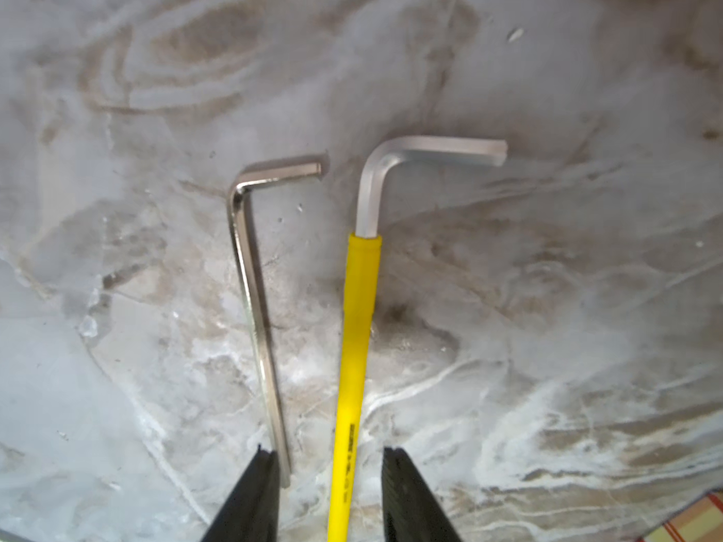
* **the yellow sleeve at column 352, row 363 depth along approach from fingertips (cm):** 2.3
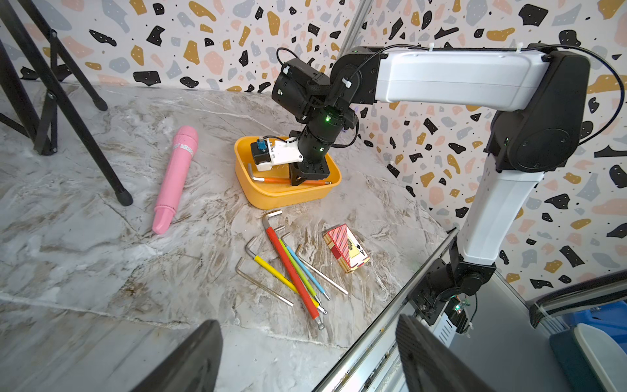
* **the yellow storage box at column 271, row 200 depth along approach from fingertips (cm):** 34.0
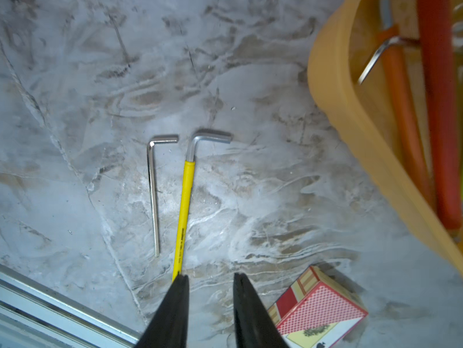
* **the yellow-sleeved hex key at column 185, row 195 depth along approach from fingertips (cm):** 8.9
